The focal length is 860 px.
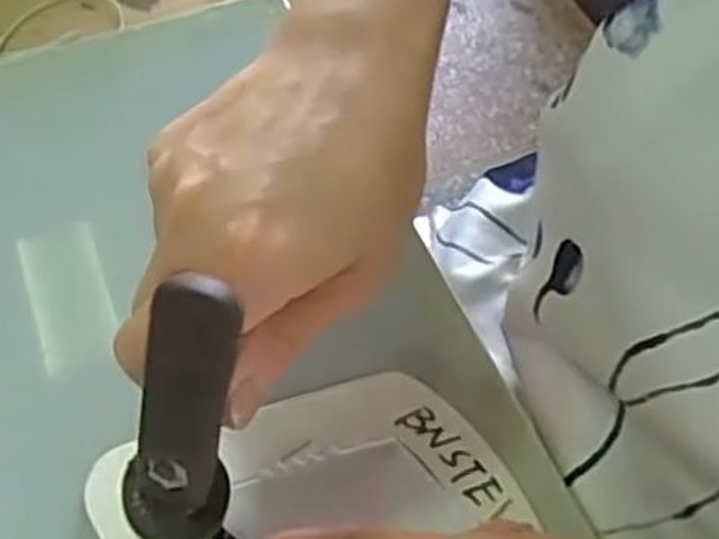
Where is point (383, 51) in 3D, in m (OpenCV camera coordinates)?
(0.007, -0.065, 0.252)

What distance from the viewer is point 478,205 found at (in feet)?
1.55

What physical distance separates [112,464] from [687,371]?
0.583ft

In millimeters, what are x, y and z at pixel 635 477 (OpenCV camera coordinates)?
(91, 68, 325)

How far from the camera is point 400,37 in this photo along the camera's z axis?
0.26 metres

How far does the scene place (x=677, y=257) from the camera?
246mm

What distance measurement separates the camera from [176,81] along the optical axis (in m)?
0.38

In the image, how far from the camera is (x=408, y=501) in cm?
30.2

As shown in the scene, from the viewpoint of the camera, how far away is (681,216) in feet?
0.79

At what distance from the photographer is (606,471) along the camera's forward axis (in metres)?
0.34

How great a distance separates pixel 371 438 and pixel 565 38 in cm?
135.7

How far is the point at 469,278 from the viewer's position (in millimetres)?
436

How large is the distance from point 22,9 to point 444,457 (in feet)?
0.99

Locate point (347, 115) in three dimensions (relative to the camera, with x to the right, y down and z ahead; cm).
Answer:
(-0.4, -4.4, 24.0)

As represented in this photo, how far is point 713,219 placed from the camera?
23.5cm
